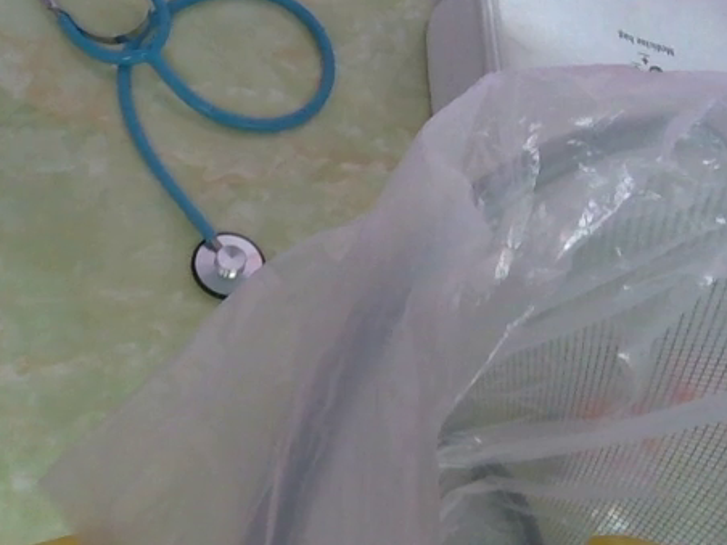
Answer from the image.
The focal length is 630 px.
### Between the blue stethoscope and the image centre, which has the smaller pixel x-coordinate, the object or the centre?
the object

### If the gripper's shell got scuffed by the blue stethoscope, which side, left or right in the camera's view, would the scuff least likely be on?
right

